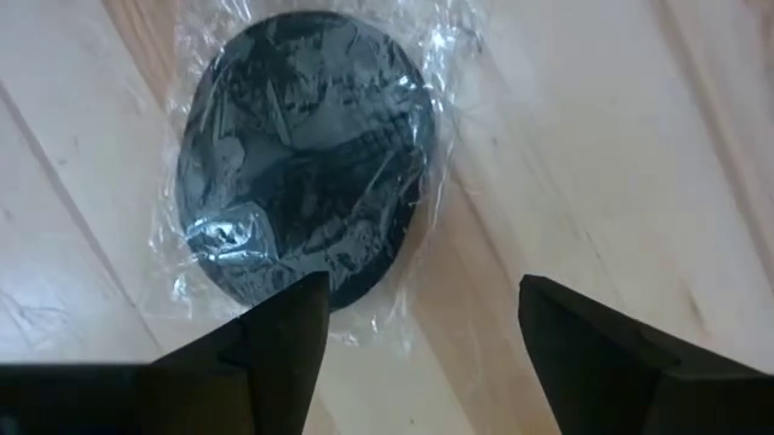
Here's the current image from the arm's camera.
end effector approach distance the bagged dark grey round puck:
2.9 centimeters
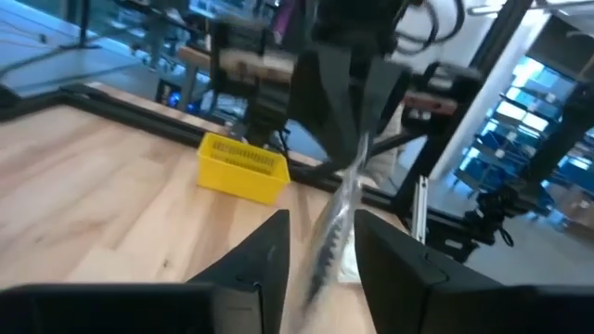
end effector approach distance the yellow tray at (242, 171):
35.0 centimeters
